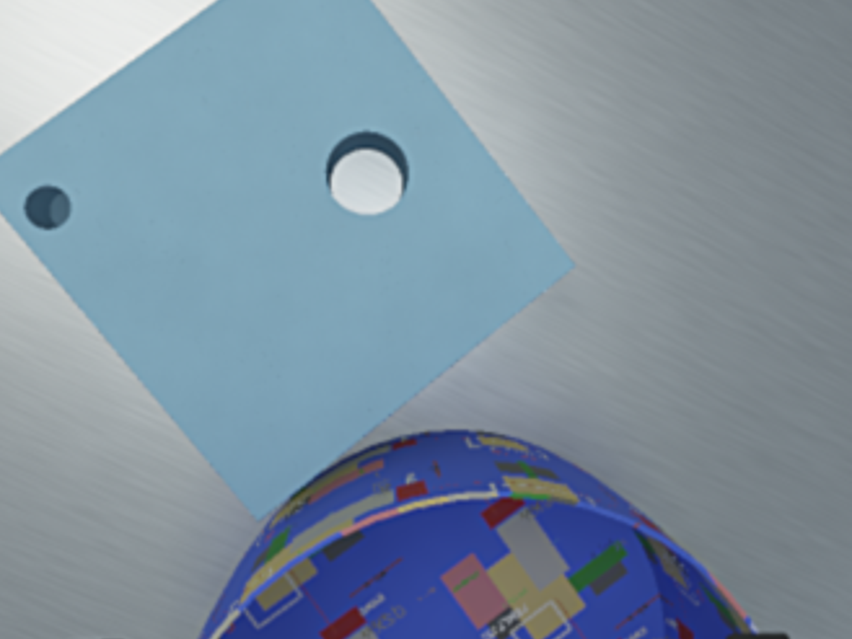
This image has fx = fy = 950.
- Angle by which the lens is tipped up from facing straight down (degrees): 6°
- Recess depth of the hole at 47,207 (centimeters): 2.8 centimeters
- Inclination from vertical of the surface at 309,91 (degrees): 90°
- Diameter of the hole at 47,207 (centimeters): 1.5 centimeters
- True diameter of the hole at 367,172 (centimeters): 3.0 centimeters
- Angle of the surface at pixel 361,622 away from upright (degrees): 90°
